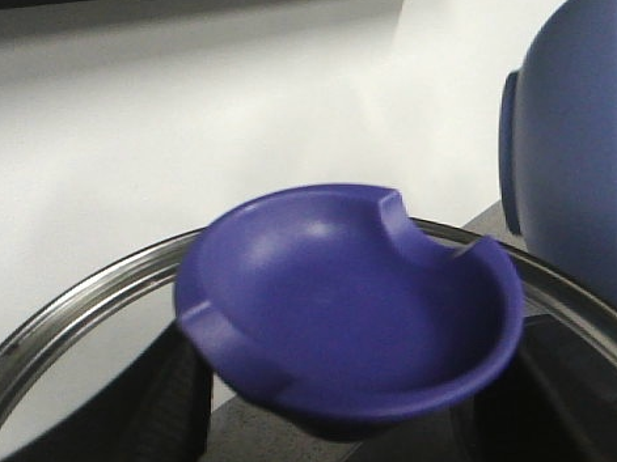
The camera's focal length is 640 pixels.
Depth to the spot at (x=105, y=12), please.
A. 308 mm
B. 205 mm
A.
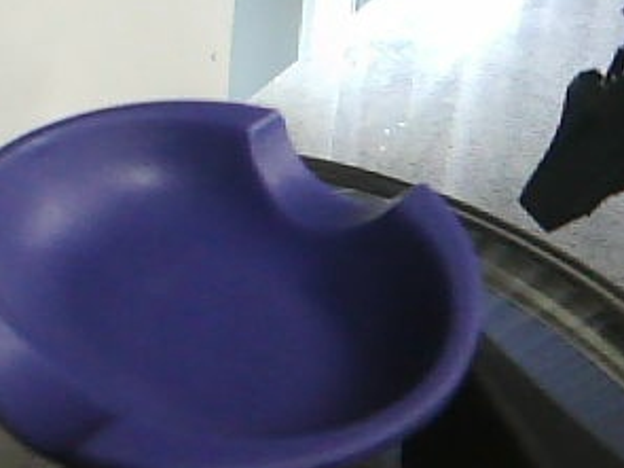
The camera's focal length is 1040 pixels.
Depth to the spot at (x=572, y=147), please.
A. 1021 mm
B. 494 mm
B.
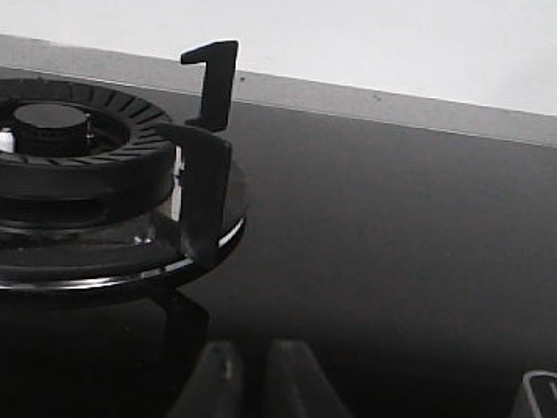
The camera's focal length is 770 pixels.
Depth to the spot at (x=61, y=244), please.
A. 540 mm
B. 1975 mm
C. 1033 mm
D. 282 mm
D.
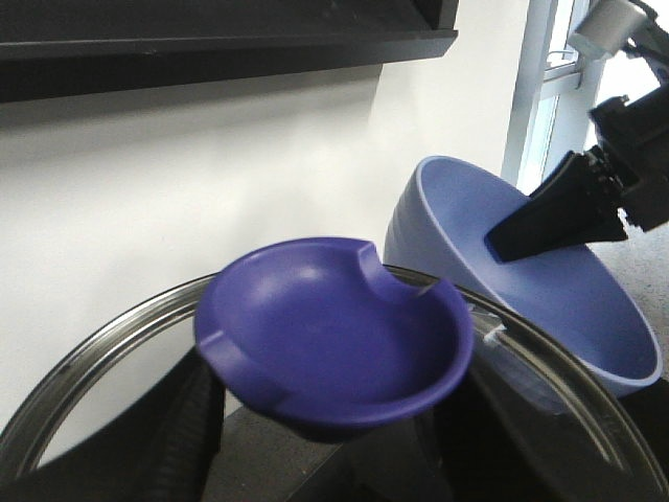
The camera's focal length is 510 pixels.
Depth to the spot at (x=47, y=352), please.
A. 529 mm
B. 308 mm
C. 179 mm
D. 909 mm
B.
